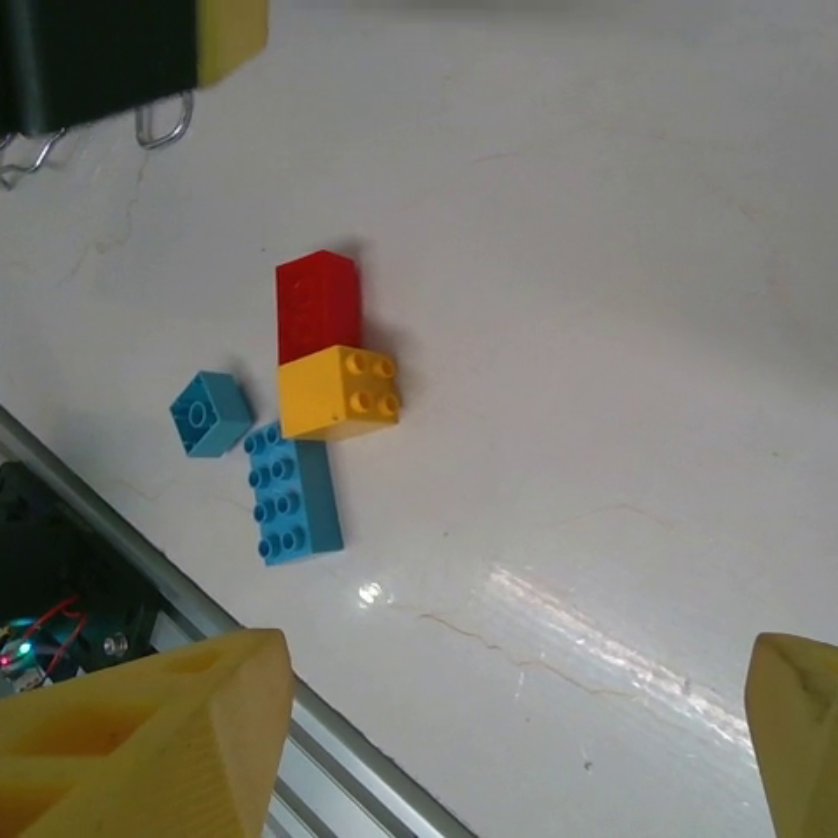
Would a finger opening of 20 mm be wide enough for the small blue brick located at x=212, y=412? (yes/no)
no

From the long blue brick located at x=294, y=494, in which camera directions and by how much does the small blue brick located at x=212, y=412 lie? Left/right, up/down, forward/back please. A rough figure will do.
left by 52 mm, then up by 37 mm, then forward by 36 mm

